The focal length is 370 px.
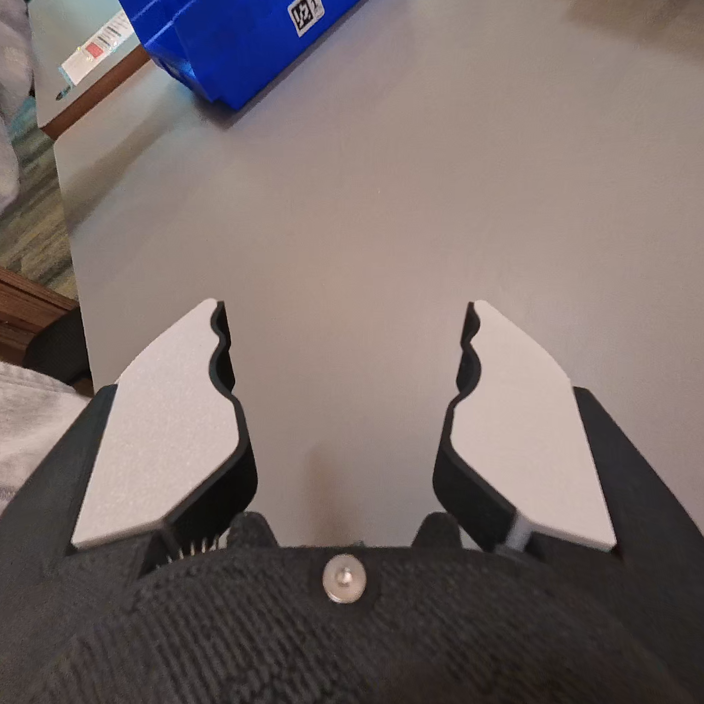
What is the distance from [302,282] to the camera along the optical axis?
0.278m

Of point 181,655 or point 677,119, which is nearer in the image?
point 181,655

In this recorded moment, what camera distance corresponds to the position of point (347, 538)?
204mm

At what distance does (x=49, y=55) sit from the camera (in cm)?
75.2

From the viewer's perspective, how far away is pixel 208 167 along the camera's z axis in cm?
38.5

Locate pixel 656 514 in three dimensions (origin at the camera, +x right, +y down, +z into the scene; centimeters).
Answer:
(5.0, 2.6, 6.5)

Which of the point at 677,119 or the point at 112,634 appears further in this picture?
the point at 677,119

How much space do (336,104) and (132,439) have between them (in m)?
0.378

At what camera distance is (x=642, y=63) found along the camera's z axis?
0.788 ft

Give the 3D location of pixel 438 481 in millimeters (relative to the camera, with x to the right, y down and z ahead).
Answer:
(18, 26, 80)

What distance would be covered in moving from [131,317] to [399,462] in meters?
0.277

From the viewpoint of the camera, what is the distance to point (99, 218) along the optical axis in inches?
16.85

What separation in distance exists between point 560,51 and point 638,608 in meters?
0.363

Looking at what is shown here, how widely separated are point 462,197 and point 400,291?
8.2 centimetres

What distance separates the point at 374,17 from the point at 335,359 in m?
0.399

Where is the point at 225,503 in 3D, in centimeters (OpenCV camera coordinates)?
(-2.4, 2.8, 7.3)

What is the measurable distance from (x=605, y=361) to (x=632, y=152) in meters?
0.139

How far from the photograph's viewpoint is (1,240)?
7.656 feet

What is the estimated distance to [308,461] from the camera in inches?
8.92

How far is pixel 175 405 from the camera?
82 millimetres
